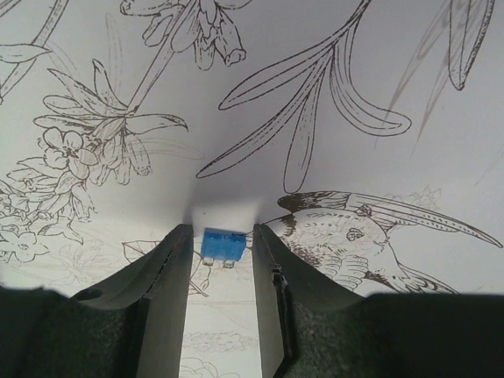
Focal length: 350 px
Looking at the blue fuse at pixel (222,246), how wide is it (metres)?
It's about 0.019 m across.
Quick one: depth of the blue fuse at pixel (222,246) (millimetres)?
Looks like 153 mm.
